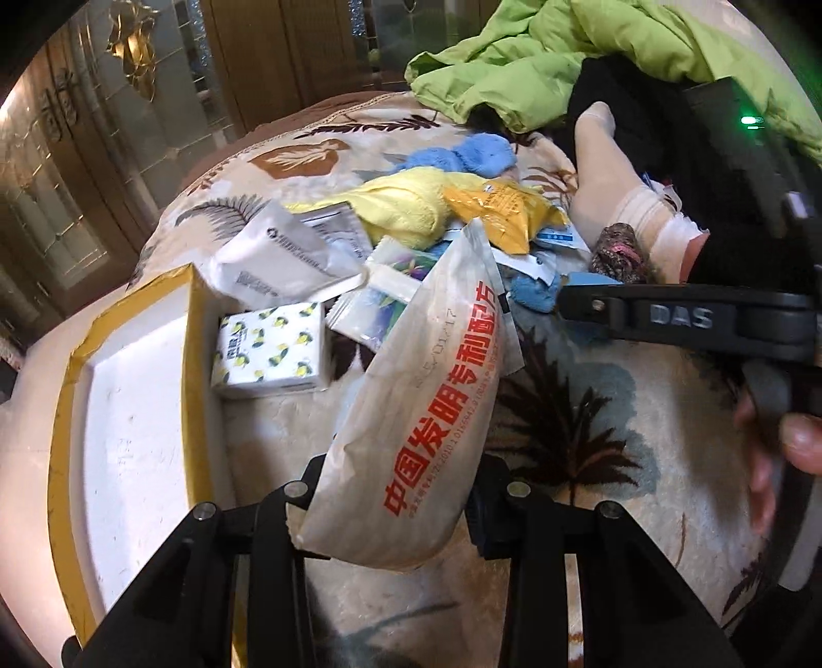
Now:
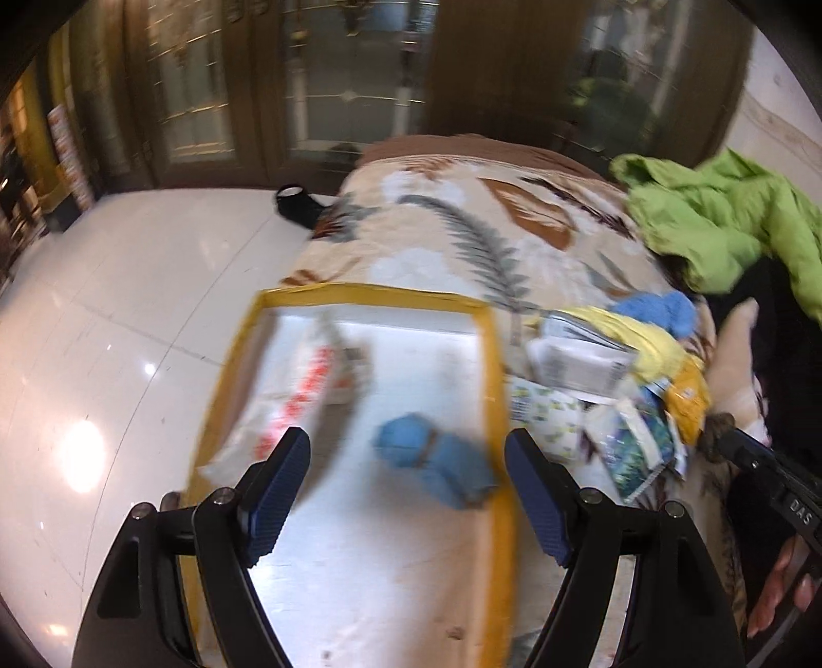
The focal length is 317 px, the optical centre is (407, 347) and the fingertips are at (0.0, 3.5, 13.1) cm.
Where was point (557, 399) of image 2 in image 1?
[282, 314]
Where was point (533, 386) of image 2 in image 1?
[252, 315]
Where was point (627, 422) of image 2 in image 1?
[389, 292]
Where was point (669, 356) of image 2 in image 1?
[425, 188]
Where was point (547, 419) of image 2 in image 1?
[265, 341]
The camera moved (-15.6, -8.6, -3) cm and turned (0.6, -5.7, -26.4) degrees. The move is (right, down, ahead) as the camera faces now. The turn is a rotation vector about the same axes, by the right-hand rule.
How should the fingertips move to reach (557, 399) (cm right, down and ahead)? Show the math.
Match in image 1: (282, 314)
Lens distortion: too large to triangulate
Estimated depth ≈ 21.9 cm
Right of the camera ≈ 11.4 cm
Down from the camera ≈ 3.9 cm
Offset = (right, down, depth) - fingertips = (11.4, 3.9, 21.9) - (0.0, 3.5, 13.1) = (11.4, 0.4, 8.8) cm
Between the fingers? no
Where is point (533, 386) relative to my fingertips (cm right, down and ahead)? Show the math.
Match in image 1: (252, 315)
Lens distortion: too large to triangulate
Estimated depth ≈ 22.4 cm
Right of the camera ≈ 9.4 cm
Down from the camera ≈ 3.0 cm
Offset = (right, down, depth) - fingertips = (9.4, 3.0, 22.4) - (0.0, 3.5, 13.1) = (9.4, -0.5, 9.3) cm
Between the fingers? no
